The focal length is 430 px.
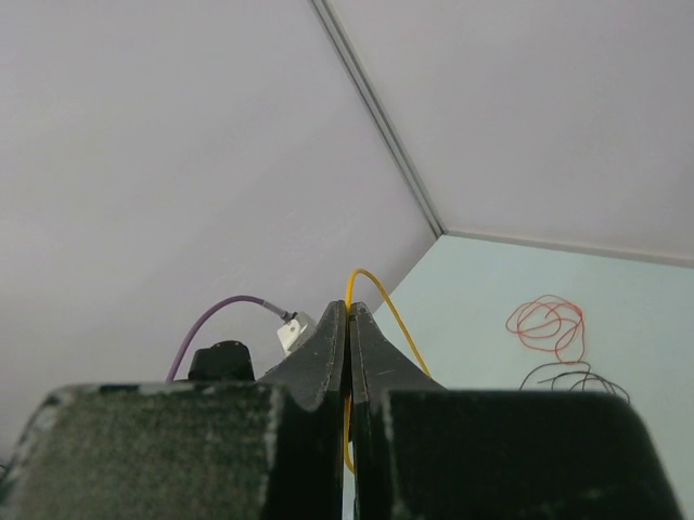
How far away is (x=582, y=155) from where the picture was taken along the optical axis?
2.434 ft

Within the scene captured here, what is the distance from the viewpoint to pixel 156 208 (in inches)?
30.89

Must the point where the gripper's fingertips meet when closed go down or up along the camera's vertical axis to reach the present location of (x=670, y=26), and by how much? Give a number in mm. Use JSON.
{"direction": "up", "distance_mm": 317}

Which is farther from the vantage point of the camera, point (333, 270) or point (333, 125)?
point (333, 270)

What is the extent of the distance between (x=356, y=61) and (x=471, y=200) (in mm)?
422

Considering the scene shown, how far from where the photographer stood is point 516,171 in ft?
2.849

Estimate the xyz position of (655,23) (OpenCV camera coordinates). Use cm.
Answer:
(39.0, -30.9, 54.0)

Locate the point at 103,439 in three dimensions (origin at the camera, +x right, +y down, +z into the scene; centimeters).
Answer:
(-1.9, 1.3, 3.2)

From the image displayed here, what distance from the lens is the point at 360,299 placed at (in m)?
1.093

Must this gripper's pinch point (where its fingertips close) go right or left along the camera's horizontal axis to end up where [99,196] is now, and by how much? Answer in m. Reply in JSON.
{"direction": "left", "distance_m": 0.438}

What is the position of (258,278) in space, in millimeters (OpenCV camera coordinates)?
(-204, 35, 927)

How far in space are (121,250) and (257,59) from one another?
17.96 inches

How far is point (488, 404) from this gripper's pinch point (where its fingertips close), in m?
0.117

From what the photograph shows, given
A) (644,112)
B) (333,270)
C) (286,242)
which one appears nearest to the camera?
(644,112)

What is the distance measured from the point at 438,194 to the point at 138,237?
0.710 metres

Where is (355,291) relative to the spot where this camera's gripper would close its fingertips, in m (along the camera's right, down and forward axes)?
(0.009, 0.057, 0.931)

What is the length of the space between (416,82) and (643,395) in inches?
27.29

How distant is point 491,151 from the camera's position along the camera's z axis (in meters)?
0.875

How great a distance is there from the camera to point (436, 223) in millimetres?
1188

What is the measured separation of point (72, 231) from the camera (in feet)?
2.345

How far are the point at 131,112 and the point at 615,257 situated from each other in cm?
94.2

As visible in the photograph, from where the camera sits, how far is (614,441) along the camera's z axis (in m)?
0.031

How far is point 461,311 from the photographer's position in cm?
92.5

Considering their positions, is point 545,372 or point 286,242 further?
point 286,242

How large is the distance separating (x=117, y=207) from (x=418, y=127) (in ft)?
2.122

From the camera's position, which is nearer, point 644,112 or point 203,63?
point 644,112

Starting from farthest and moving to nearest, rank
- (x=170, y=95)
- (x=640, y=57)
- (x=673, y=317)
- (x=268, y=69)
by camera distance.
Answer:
1. (x=268, y=69)
2. (x=170, y=95)
3. (x=673, y=317)
4. (x=640, y=57)
